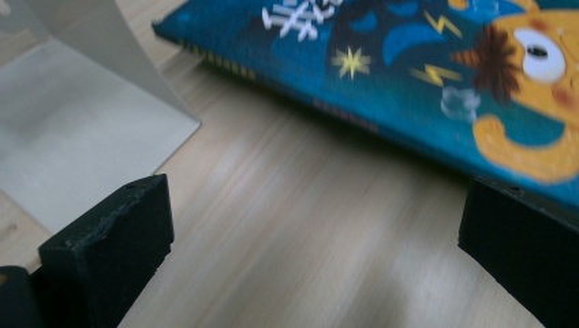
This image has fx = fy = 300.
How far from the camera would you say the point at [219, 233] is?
Around 5.3 inches.
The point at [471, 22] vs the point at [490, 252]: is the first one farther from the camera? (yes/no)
yes
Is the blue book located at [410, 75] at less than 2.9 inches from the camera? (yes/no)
no
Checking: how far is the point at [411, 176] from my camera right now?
It's about 5.8 inches away.
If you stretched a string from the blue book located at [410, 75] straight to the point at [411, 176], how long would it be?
My estimate is 2.0 inches.
